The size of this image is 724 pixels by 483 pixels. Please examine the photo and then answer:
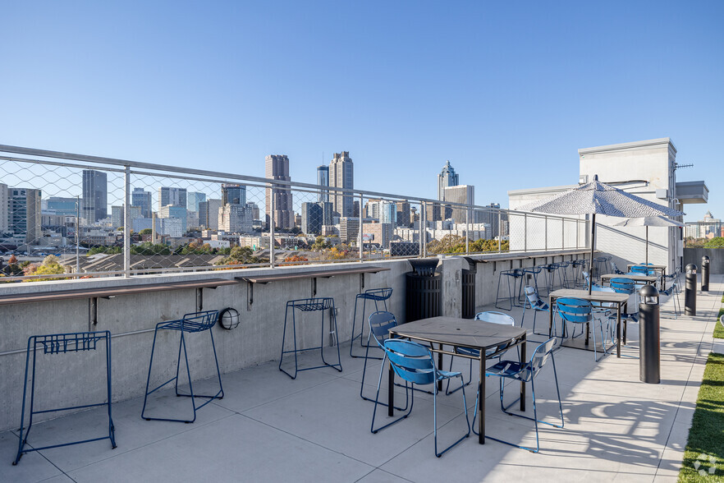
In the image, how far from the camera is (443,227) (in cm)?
934

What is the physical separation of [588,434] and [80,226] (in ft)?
15.9

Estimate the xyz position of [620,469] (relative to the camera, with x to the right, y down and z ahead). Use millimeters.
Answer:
(1786, 1571, 2812)

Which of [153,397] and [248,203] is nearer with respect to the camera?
[153,397]

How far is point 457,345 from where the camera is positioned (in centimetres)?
329

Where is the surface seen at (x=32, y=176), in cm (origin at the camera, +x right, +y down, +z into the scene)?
(-294, -58, 364)

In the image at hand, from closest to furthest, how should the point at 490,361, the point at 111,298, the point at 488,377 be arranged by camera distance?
1. the point at 111,298
2. the point at 488,377
3. the point at 490,361

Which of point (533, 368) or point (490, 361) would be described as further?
point (490, 361)

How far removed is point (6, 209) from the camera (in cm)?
348

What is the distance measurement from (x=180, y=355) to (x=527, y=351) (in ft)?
15.7

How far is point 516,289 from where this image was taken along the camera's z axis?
37.1 ft

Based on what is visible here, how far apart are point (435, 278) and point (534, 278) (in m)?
5.71

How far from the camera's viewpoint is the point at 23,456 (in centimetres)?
295

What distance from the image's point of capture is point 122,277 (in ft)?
13.9

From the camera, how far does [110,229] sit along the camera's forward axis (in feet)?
13.6

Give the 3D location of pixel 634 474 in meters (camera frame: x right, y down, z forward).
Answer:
(1.84, 1.57, 2.75)

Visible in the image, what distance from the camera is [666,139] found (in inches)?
662

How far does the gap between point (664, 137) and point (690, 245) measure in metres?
8.23

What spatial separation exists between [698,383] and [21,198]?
23.4ft

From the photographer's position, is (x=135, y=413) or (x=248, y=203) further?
(x=248, y=203)

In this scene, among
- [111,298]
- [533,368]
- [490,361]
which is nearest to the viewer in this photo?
[533,368]

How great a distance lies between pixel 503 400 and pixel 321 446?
2010 mm

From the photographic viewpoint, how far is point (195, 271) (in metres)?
4.79
